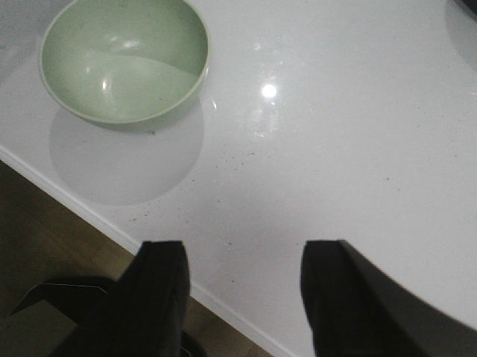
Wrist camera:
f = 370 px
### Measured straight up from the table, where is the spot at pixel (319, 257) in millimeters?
197 mm

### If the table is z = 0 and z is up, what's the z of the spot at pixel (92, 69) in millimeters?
19 mm

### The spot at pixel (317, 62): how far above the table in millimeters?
0 mm

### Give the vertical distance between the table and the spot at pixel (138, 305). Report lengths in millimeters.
211 mm

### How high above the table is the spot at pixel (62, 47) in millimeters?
46 mm

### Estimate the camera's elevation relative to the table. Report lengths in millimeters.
300 mm

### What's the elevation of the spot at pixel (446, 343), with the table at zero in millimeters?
227 mm

